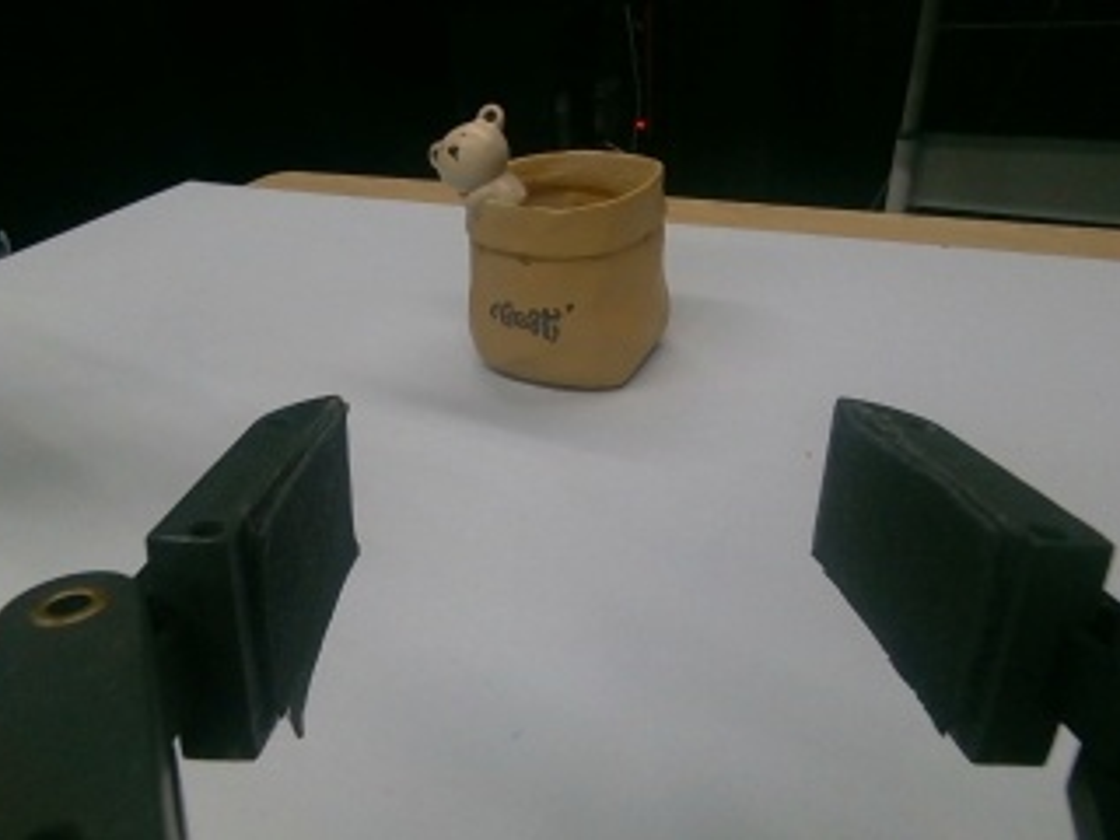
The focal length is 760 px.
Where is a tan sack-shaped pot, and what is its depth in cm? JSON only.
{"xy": [568, 302], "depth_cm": 28.4}
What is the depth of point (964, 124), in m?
1.39
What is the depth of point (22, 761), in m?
0.05
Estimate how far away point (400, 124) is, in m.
1.30
